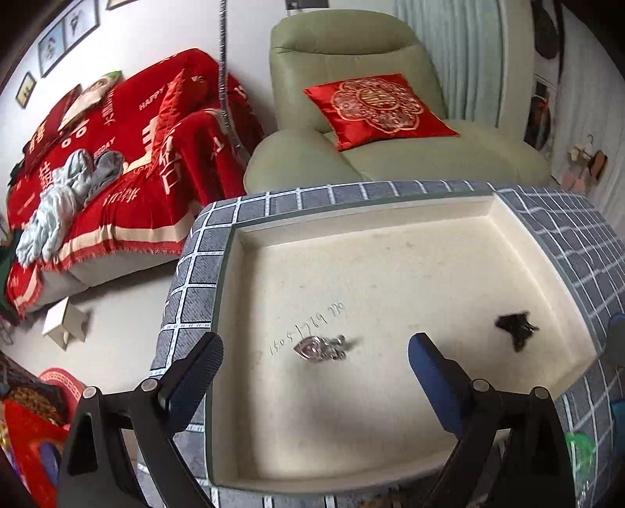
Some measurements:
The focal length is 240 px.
What distance separates the point at (506, 367) from the handwriting near (303, 332) in m? A rough figure will do. -> 0.16
Quick one: the point at (342, 97) or the handwriting near (303, 332), which is farther out from the camera? -> point at (342, 97)
Estimate the extra distance from the camera to the point at (183, 258) compared with the point at (282, 459). Answer in m. A rough figure will do. -> 0.14
The point at (172, 385) and the point at (506, 367): which one is nearer to the camera? -> point at (172, 385)
Nearer to camera: the point at (353, 469), or the point at (404, 245)? -> point at (353, 469)
